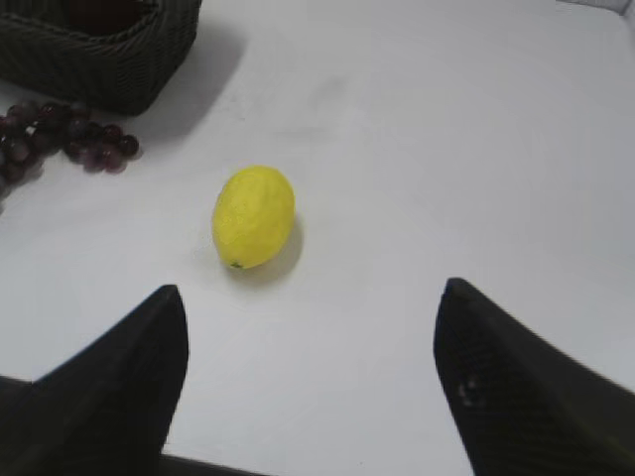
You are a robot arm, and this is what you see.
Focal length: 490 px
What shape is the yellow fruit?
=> Oval, like an egg
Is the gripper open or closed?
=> The gripper is open.
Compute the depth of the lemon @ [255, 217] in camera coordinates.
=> 32.6 cm.
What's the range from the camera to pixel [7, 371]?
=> 32.0 cm.
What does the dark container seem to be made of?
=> Dark woven material, like wicker
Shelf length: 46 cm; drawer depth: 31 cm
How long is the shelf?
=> 46 cm
